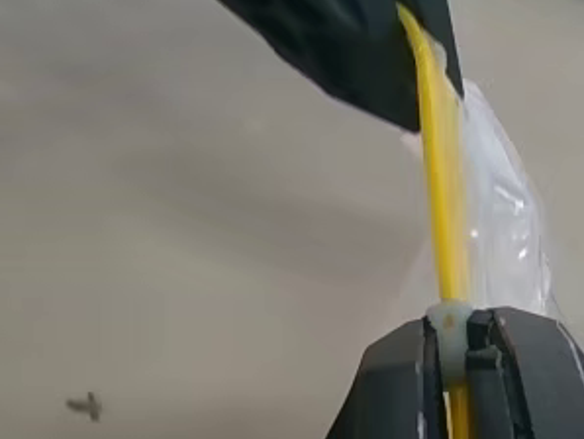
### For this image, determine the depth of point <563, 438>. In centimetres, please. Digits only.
6.4

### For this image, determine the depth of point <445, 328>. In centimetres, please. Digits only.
9.2

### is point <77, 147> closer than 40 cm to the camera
yes

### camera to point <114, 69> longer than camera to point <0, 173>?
yes

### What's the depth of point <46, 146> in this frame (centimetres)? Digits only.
22.2

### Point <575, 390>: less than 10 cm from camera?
yes

